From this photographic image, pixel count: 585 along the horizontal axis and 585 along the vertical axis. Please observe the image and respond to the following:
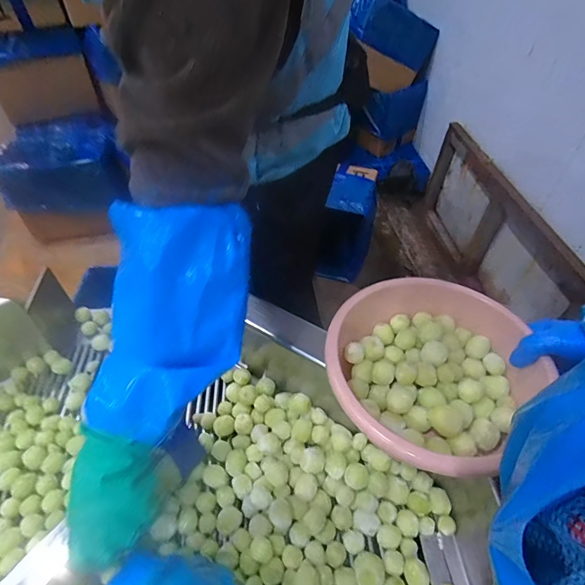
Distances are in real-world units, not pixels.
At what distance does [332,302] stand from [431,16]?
5.447ft

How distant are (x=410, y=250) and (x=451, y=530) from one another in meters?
1.506

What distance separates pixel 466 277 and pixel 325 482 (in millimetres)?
1397

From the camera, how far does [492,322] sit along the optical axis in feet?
1.552

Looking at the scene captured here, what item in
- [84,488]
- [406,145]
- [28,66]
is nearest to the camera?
[84,488]

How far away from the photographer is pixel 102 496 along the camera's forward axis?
411 mm

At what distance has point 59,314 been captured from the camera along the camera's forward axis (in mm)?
759

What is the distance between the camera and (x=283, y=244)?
188.9cm

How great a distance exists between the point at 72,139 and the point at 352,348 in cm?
182.7

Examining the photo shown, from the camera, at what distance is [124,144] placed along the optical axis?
33.7 centimetres

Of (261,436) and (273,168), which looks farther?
(273,168)

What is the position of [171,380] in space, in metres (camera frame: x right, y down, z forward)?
(-0.126, 0.091, 0.395)

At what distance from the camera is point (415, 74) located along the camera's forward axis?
197.4cm

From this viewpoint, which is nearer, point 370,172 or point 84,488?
point 84,488

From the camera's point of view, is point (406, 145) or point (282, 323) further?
point (406, 145)

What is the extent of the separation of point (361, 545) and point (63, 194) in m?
1.673

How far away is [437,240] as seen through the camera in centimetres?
189.4

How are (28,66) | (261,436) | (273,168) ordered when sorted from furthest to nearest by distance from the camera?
(28,66), (273,168), (261,436)

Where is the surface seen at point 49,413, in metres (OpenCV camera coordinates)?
(-0.402, 0.200, 0.632)

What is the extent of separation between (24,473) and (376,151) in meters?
2.117

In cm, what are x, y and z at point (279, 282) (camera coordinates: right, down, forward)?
(-6.6, -5.1, 188.4)

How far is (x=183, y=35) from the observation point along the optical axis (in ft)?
0.928

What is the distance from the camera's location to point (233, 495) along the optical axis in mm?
539
